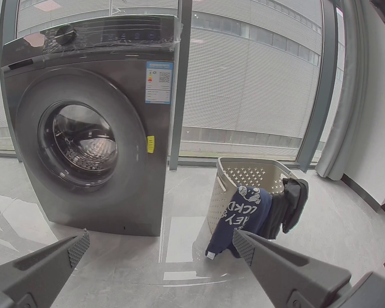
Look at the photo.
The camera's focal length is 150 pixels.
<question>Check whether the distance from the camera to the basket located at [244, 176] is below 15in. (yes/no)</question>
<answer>No</answer>
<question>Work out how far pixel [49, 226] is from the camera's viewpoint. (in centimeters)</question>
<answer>51.6cm</answer>
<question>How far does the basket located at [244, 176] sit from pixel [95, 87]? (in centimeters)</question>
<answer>78.3cm</answer>
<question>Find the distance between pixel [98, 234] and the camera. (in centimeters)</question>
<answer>58.2cm</answer>
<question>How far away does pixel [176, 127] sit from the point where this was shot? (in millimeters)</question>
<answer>1092mm</answer>
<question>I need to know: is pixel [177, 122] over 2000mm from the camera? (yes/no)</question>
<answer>No</answer>
